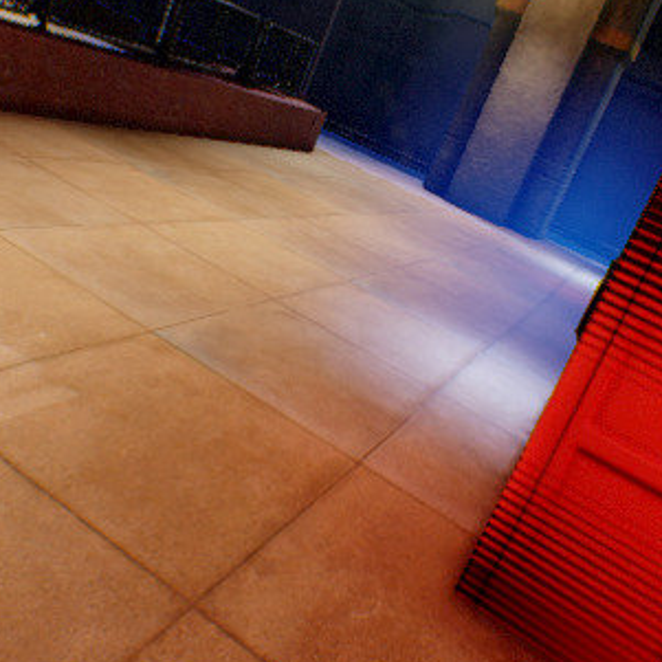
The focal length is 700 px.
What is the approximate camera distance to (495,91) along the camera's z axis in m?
15.3

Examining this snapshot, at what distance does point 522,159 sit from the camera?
50.2ft

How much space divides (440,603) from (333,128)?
25.9 m

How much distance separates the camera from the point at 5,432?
10.2 feet

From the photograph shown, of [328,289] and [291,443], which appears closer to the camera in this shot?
[291,443]

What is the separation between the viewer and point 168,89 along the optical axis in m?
10.1

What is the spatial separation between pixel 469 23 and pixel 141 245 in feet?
79.3

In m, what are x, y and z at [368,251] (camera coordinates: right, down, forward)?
(0.48, -1.01, 8.61)

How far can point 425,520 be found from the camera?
3.72m

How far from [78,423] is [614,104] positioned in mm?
25710

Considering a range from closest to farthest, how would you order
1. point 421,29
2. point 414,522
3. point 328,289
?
point 414,522, point 328,289, point 421,29

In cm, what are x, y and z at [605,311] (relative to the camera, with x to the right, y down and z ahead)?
(111, -9, 279)

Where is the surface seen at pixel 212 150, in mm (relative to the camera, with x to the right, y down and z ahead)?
(-1828, -2844, 10774)

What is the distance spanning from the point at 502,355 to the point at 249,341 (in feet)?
9.71

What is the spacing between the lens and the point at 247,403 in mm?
4103

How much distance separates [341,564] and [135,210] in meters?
4.40

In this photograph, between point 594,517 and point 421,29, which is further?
point 421,29

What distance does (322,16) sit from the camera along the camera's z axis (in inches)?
1121

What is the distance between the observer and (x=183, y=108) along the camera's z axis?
10.6 meters

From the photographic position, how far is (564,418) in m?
2.94

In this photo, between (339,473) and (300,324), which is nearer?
(339,473)

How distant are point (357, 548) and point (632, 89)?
2523cm

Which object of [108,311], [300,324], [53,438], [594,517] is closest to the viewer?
[594,517]
